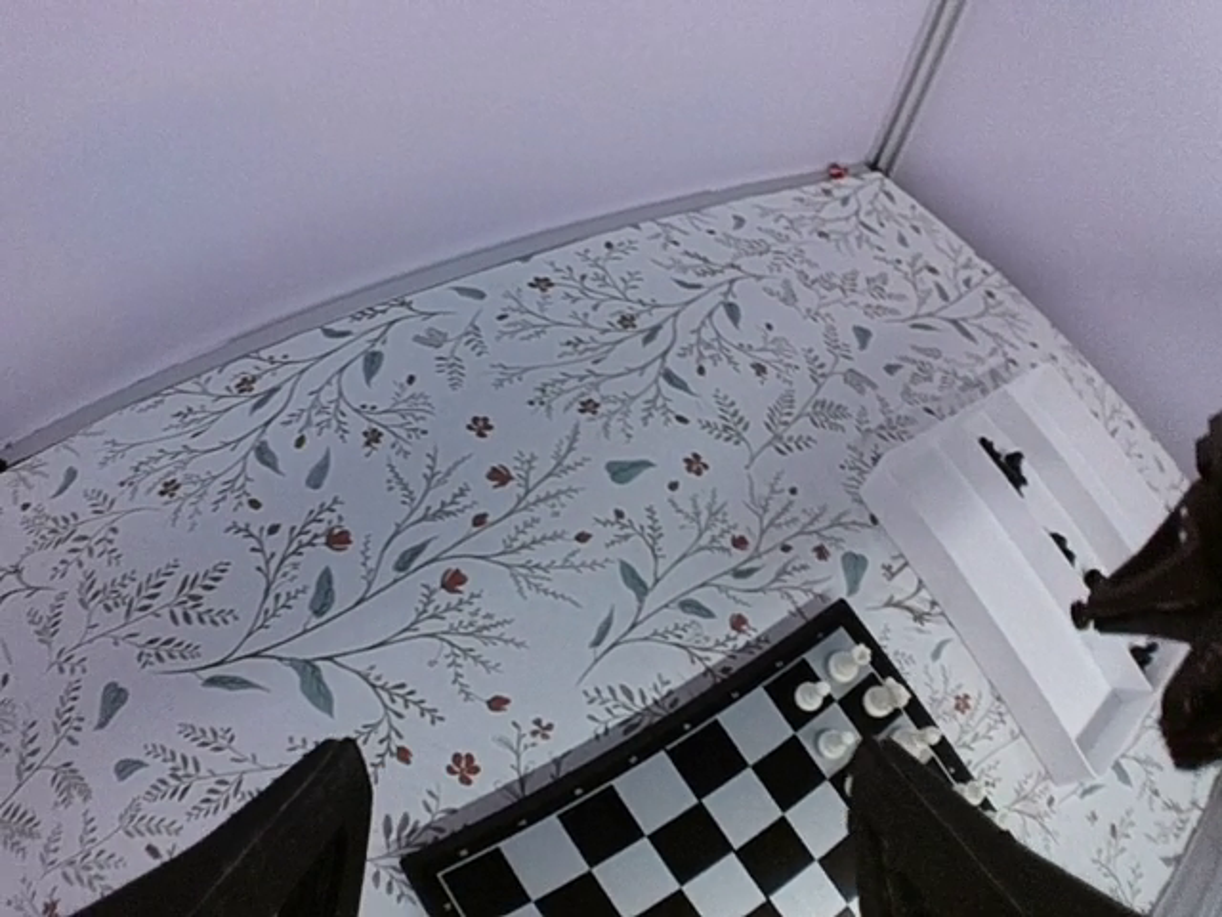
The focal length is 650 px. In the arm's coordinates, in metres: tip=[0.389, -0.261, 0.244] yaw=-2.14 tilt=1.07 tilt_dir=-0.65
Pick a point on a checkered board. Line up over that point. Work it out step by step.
Checkered board: at (711, 816)
Going straight down, the gripper lands at: (538, 827)
Gap right in the picture ~ 0.084 m
Gap up in the picture ~ 0.005 m
Picture right, in the arm's axes = (cos(yaw), sin(yaw)) = (cos(-2.14), sin(-2.14)) = (-0.539, -0.842)
Picture up, in the arm's axes = (-sin(yaw), cos(yaw)) = (0.842, -0.539)
Move = gap right * picture right + gap up * picture up = 0.084 * (-0.539, -0.842) + 0.005 * (0.842, -0.539) = (-0.041, -0.073) m
Target = tip + move = (0.389, -0.261) + (-0.041, -0.073) = (0.348, -0.334) m
Distance to move = sqrt((-0.041)**2 + (-0.073)**2) = 0.084 m
Lined up already (within 0.02 m)? 0.084 >= 0.02, so no
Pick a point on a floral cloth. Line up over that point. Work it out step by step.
Floral cloth: at (447, 530)
Going straight down, the gripper lands at: (538, 827)
Gap right in the picture ~ -0.060 m
Gap up in the picture ~ 0.166 m
Picture right, in the arm's axes = (cos(yaw), sin(yaw)) = (cos(-2.14), sin(-2.14)) = (-0.539, -0.842)
Picture up, in the arm's axes = (-sin(yaw), cos(yaw)) = (0.842, -0.539)
Move = gap right * picture right + gap up * picture up = -0.060 * (-0.539, -0.842) + 0.166 * (0.842, -0.539) = (0.172, -0.039) m
Target = tip + move = (0.389, -0.261) + (0.172, -0.039) = (0.561, -0.300) m
Distance to move = sqrt(0.172**2 + (-0.039)**2) = 0.176 m
Lined up already (within 0.02 m)? 0.176 >= 0.02, so no
